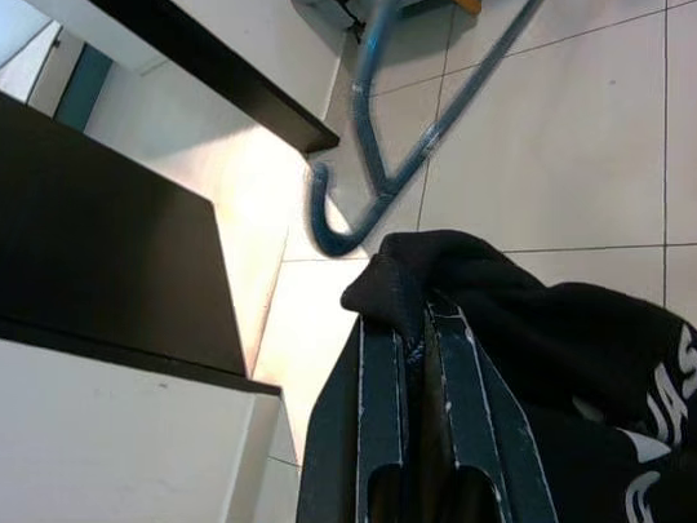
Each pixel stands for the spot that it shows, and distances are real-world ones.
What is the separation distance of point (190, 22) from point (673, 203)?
106.5 cm

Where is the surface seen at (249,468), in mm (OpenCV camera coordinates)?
(-226, 468, 1200)

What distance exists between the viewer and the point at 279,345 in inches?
53.80

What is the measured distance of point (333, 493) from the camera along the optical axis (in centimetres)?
6.4

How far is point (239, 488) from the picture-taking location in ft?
3.867

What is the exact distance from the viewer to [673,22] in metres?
1.026

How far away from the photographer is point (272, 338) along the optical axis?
4.546 ft

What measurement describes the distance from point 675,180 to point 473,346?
1044mm

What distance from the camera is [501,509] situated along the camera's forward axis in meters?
0.065

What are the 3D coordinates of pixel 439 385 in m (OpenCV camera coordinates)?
(0.013, 0.018, 0.077)

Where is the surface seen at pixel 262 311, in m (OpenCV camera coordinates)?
(-0.238, 0.136, 1.439)

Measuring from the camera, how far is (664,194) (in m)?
0.938

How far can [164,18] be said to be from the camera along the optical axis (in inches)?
44.83

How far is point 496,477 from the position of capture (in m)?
0.066

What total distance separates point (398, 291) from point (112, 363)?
1010 mm
